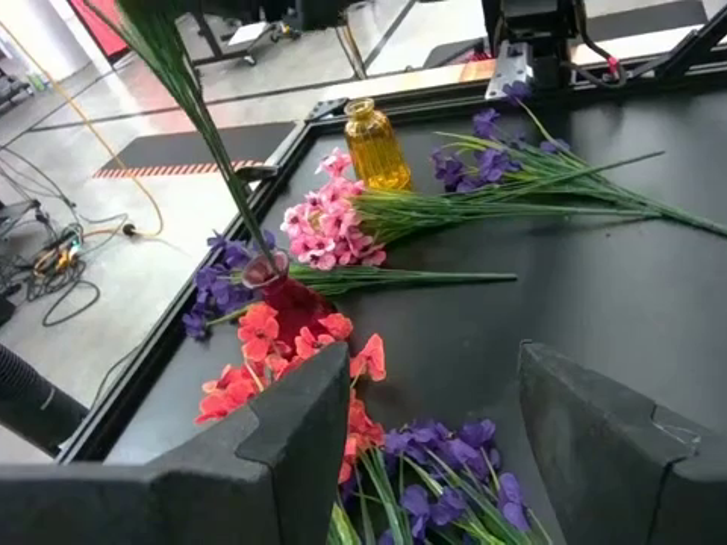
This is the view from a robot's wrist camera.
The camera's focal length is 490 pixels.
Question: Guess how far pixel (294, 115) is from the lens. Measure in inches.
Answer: 119 inches

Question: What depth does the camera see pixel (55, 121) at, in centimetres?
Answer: 459 centimetres

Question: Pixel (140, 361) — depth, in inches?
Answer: 20 inches

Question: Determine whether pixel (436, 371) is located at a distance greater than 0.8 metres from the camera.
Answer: No

